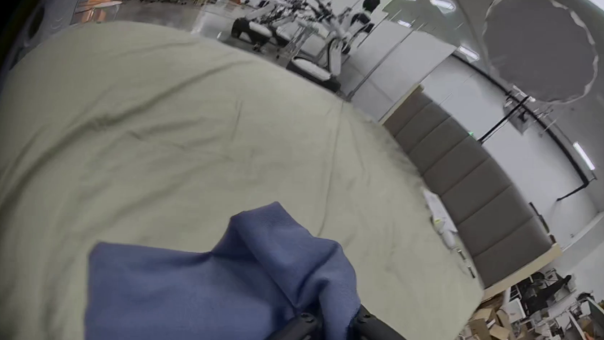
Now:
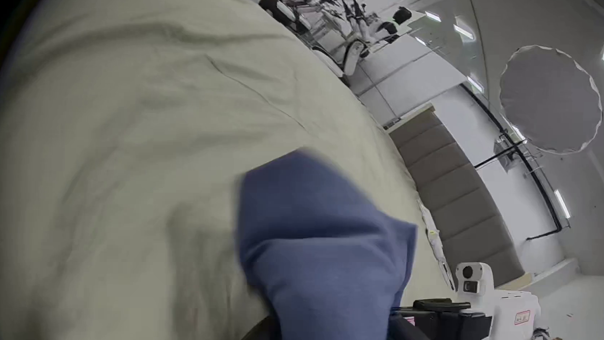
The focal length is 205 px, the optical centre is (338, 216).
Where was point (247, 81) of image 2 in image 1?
[169, 136]
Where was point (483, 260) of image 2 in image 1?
[506, 236]
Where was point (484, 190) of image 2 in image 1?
[491, 162]
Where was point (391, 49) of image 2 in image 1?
[373, 39]
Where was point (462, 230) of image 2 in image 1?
[478, 209]
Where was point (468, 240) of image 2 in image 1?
[485, 220]
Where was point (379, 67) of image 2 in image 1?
[366, 59]
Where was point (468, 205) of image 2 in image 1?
[477, 181]
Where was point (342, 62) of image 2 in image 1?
[327, 64]
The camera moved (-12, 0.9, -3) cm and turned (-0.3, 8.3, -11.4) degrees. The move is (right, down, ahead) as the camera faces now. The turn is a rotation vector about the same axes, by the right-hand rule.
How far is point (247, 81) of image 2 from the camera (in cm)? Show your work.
Match in image 1: (169, 136)
Lens distortion: too large to triangulate
Depth: about 19.8 cm
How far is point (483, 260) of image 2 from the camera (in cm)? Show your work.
Match in image 1: (506, 236)
Lens distortion: too large to triangulate
Depth: about 78.8 cm
